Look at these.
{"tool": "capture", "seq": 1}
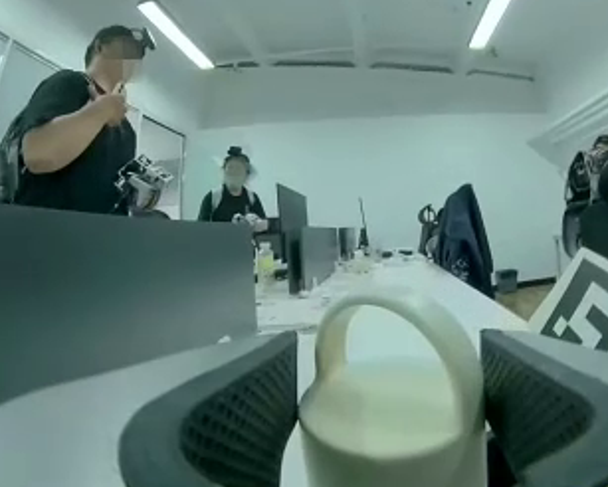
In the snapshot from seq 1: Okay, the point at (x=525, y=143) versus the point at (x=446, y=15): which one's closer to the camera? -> The point at (x=446, y=15)
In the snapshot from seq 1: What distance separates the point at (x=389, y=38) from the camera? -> 3.04 m
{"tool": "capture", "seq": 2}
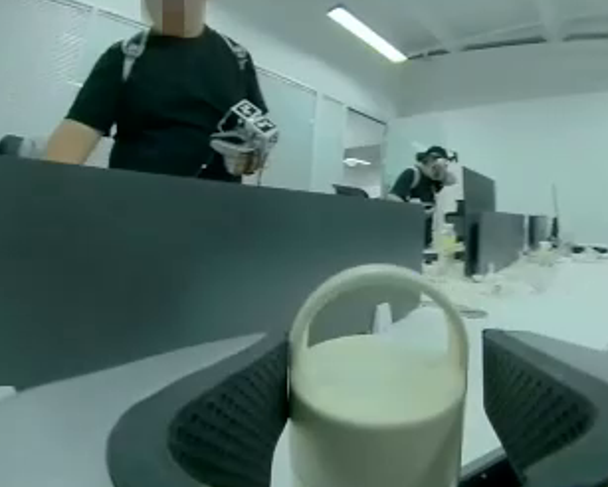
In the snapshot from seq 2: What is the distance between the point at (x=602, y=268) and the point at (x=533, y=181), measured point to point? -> 2.36 m
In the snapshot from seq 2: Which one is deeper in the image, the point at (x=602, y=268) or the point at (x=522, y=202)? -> The point at (x=522, y=202)
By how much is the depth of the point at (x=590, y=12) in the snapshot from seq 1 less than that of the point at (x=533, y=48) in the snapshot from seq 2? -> 0.84 m
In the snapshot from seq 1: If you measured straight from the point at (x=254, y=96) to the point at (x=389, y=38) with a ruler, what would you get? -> 2.03 m
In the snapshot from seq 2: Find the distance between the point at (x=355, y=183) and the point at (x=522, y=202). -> 2.10 m
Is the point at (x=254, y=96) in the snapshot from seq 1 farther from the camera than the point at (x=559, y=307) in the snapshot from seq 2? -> Yes
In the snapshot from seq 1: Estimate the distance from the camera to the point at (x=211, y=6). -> 2.78 m
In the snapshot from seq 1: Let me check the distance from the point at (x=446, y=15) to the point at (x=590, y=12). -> 1.73 m
